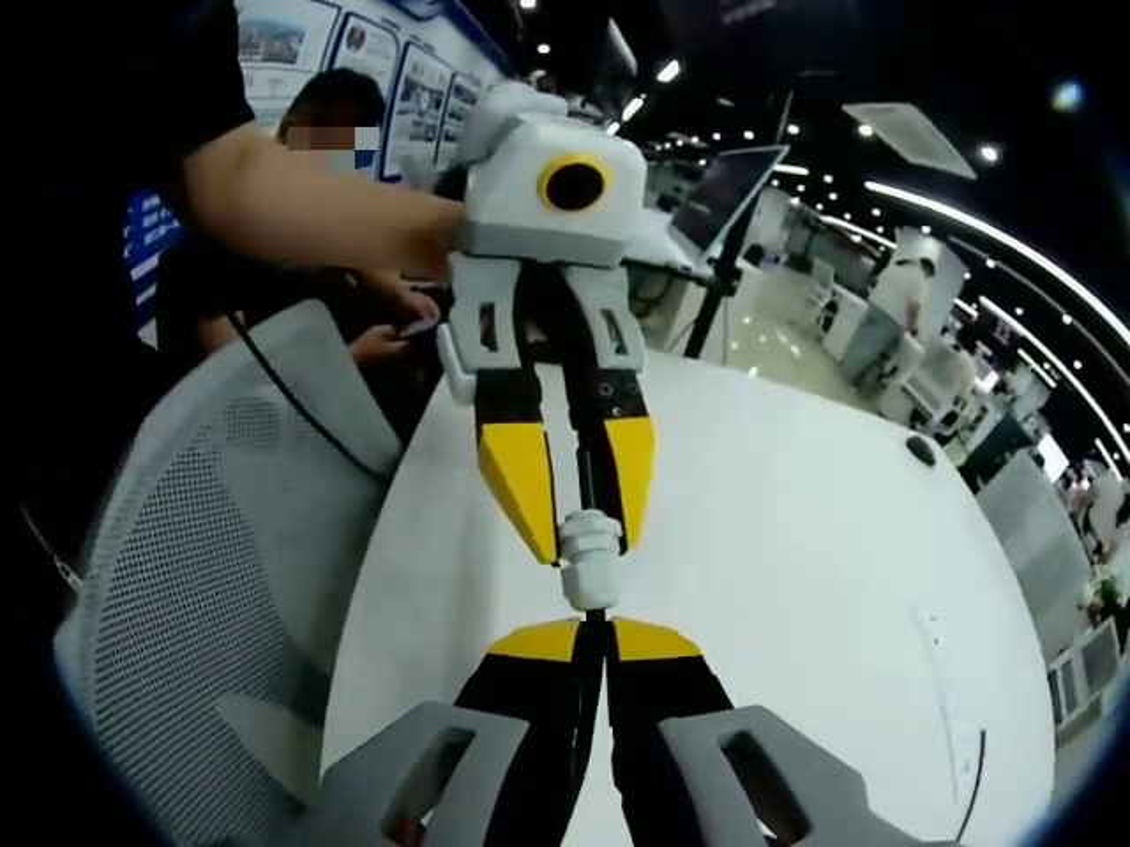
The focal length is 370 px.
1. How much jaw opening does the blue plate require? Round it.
I don't see any blue plate in this image.
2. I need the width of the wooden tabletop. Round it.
I'd need a view that shows the wooden tabletop, and this one doesn't.
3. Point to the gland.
(592, 539)
